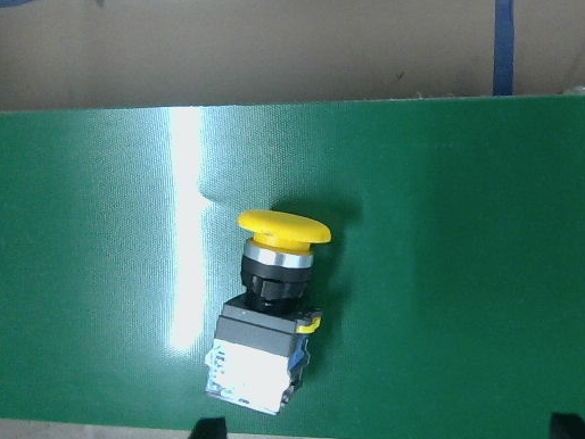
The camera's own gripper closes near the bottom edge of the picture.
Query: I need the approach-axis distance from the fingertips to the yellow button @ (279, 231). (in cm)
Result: 5.5 cm.
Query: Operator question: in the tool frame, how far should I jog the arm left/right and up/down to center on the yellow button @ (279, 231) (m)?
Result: Left: 0.038 m and up: 0.054 m.
